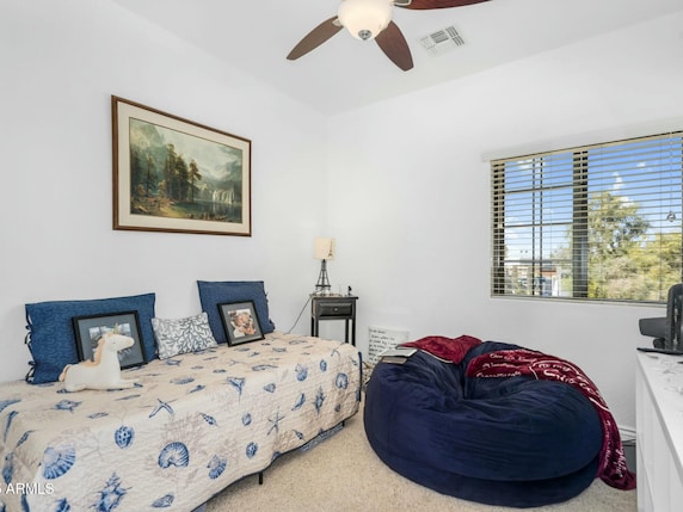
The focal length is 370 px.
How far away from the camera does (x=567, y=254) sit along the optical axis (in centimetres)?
285

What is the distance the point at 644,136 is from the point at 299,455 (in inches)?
124

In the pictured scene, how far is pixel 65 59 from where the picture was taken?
226 centimetres

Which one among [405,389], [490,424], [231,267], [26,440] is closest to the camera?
[26,440]

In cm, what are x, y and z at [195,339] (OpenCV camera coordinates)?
(-102, 59, 262)

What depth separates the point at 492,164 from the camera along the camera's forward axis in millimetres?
3187

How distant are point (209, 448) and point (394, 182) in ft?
9.38

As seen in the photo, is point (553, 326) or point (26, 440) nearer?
point (26, 440)

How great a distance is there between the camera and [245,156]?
131 inches

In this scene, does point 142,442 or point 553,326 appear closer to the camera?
point 142,442

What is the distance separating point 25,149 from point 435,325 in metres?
3.22

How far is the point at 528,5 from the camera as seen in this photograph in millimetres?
2353

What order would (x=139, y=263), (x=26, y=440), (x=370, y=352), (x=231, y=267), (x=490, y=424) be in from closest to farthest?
(x=26, y=440)
(x=490, y=424)
(x=139, y=263)
(x=231, y=267)
(x=370, y=352)

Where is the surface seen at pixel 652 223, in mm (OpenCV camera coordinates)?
(2154, -223, 2511)

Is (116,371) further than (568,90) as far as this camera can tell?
No

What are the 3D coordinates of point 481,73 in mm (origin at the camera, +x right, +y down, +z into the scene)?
(1236, -1607, 3226)

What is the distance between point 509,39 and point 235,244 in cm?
271

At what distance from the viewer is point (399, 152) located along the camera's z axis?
3.74m

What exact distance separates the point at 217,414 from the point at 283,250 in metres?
2.10

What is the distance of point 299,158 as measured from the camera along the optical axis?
3931 mm

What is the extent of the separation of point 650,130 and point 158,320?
11.7ft

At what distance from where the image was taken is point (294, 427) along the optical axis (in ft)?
7.16

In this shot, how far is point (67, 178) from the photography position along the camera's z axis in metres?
2.27
